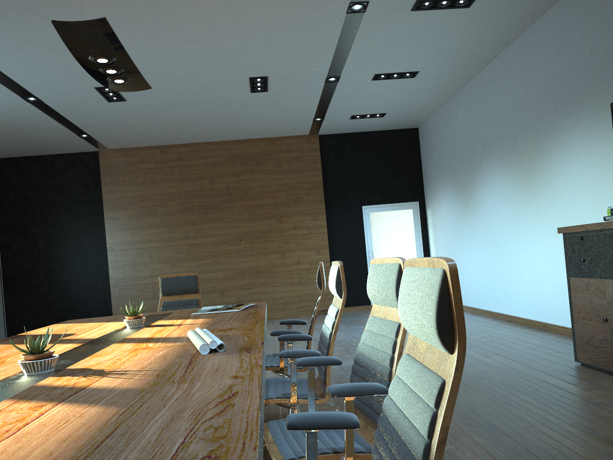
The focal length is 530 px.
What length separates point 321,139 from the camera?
1101cm

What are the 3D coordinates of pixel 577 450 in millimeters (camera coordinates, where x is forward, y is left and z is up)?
(2834, -1447, -1048)

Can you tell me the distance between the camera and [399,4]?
553 centimetres

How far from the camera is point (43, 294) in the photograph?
34.6ft

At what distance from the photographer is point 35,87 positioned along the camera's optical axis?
22.7ft

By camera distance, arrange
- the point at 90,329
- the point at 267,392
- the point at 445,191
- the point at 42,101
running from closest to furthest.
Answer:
the point at 267,392
the point at 90,329
the point at 42,101
the point at 445,191

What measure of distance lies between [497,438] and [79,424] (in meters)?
2.57

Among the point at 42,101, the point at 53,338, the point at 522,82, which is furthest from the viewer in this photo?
the point at 42,101

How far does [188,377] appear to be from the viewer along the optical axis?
172 cm

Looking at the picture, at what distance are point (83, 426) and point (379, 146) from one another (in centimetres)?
1039

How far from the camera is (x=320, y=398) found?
2851mm

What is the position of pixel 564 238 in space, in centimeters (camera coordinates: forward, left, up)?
(476, -231, 15)

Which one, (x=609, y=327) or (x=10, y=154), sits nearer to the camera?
(x=609, y=327)

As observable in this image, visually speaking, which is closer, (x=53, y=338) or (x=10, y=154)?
(x=53, y=338)

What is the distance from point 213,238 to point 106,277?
2276mm

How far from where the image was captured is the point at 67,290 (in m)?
10.6

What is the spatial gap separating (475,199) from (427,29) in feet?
10.4

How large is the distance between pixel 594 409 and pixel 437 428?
9.67 feet

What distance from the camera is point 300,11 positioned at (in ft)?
18.0

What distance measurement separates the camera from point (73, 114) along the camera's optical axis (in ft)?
26.8

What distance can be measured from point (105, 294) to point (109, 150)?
290 centimetres

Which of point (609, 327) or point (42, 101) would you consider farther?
point (42, 101)

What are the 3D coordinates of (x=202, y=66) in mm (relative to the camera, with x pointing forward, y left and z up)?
(6745, 1329, 2387)
